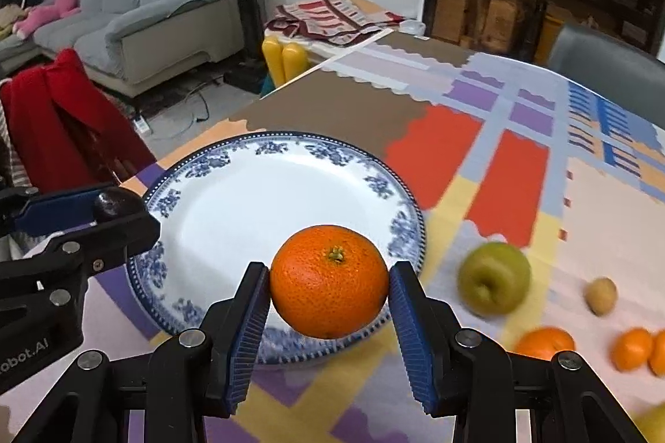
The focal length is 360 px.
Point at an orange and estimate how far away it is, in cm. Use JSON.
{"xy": [330, 280], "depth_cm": 10.2}
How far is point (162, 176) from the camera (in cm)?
27.9
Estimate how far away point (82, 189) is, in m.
0.14
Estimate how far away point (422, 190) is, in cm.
29.9
